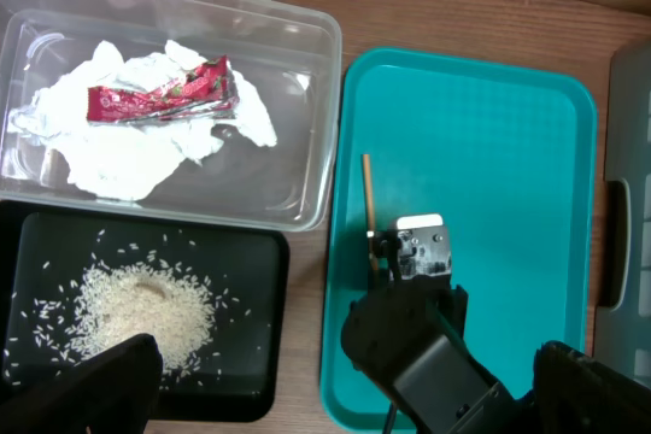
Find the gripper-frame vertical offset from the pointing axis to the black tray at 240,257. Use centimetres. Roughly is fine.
Down: 14 centimetres

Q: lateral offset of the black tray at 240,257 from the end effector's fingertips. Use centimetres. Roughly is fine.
Left: 11 centimetres

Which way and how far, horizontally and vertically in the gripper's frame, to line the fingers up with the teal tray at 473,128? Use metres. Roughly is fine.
Right: 0.14 metres / down: 0.03 metres

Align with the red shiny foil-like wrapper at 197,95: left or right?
Left

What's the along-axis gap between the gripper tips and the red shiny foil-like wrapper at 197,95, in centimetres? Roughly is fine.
Around 30 centimetres

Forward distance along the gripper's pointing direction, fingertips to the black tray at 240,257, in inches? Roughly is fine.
Around 11 inches

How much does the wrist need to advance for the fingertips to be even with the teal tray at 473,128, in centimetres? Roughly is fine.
Around 38 centimetres

